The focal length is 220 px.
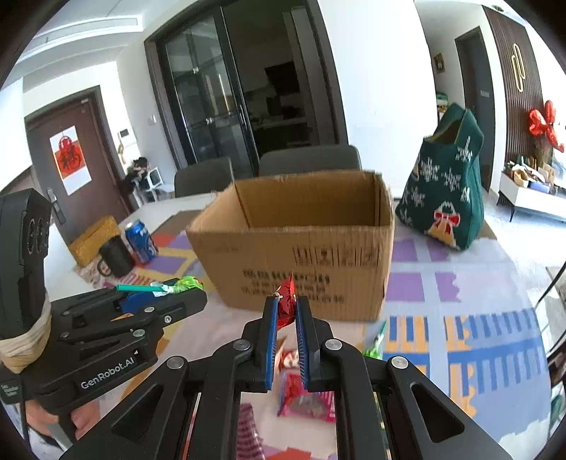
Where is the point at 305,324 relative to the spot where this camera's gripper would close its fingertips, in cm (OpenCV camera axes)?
(0.7, -0.2, -4.1)

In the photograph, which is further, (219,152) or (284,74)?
(284,74)

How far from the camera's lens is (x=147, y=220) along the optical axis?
0.788 meters

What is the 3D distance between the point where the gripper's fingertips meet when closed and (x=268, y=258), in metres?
0.098

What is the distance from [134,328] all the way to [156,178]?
2282mm

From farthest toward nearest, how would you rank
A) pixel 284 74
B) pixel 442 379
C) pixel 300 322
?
pixel 284 74, pixel 442 379, pixel 300 322

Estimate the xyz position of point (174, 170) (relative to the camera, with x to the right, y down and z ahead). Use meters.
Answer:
(-1.080, -0.708, 1.824)

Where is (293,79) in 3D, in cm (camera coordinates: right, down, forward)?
(10.7, -254.5, 267.1)

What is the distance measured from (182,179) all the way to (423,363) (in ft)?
3.722

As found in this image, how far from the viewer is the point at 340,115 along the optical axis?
1.125m

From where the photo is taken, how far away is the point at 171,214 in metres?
0.762

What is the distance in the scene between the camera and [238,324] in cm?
29.6

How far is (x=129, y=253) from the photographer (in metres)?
0.491

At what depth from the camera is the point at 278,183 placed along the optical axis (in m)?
0.323

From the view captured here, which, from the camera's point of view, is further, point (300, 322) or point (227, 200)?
point (227, 200)

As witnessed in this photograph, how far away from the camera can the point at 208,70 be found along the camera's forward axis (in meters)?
1.243

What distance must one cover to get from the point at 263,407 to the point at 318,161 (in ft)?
2.238

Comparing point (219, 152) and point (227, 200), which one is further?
point (219, 152)

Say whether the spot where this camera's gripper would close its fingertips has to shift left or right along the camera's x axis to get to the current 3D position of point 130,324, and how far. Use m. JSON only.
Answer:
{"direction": "left", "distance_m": 0.079}

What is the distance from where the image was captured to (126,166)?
1720mm

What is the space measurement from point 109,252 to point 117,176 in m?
1.966

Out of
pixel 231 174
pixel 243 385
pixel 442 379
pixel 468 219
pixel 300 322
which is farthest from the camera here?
pixel 231 174

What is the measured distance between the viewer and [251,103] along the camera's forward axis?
3.111m

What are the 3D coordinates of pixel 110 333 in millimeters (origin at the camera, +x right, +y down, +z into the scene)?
(-89, 45, 76)

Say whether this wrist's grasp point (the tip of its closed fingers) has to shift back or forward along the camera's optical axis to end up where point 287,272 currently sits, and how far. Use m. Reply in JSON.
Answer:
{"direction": "forward", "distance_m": 0.100}

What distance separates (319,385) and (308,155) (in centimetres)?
72.0

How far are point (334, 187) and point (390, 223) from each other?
144mm
